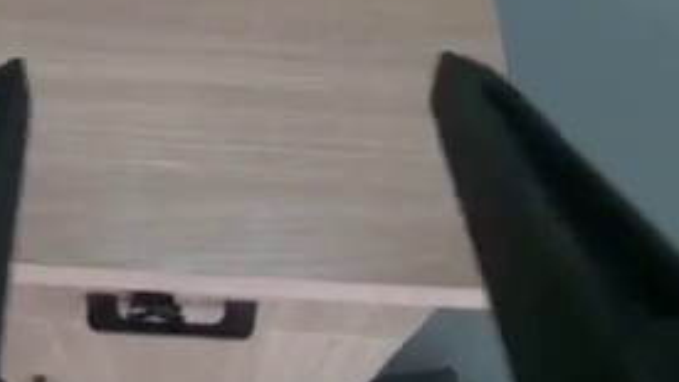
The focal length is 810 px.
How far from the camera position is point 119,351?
0.61 metres

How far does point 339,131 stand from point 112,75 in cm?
13.8

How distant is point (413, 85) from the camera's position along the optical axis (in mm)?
500

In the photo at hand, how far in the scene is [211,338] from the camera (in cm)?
57.5

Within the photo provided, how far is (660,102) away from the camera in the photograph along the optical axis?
1418 mm

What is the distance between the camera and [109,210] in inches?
16.80

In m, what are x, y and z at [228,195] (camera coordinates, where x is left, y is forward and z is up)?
(0.062, 0.447, -0.003)

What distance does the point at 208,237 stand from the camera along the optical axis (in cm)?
43.5

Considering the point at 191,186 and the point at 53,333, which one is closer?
the point at 191,186

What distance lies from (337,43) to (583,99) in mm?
972

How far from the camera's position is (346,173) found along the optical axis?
46.9 cm

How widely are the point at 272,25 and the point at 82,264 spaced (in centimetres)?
19.1

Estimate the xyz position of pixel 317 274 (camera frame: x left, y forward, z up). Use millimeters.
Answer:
(14, 442, -44)

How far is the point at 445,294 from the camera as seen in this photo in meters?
0.46

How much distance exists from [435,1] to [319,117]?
116 millimetres

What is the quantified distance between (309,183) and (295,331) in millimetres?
150

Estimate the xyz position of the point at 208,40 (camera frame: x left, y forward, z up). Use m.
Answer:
(0.080, 0.485, 0.092)

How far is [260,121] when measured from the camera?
0.47m

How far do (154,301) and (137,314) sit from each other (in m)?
0.02
